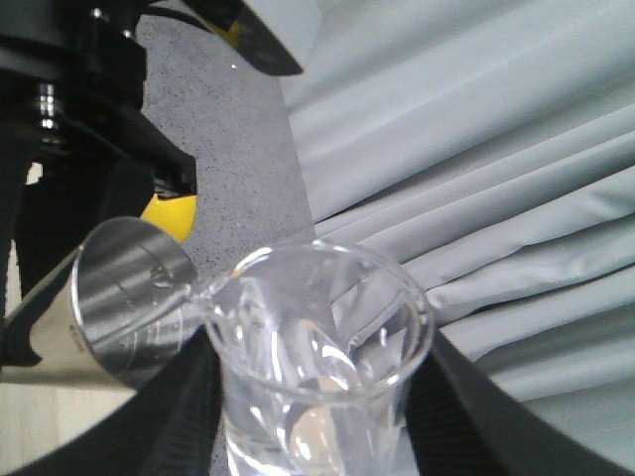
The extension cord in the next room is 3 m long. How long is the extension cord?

3 m

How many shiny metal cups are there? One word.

One

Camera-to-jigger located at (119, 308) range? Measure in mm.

~135 millimeters

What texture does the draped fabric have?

Long folds

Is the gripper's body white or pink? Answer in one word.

Black

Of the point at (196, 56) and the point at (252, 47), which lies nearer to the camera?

The point at (252, 47)

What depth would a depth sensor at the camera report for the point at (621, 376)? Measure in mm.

~492 millimeters

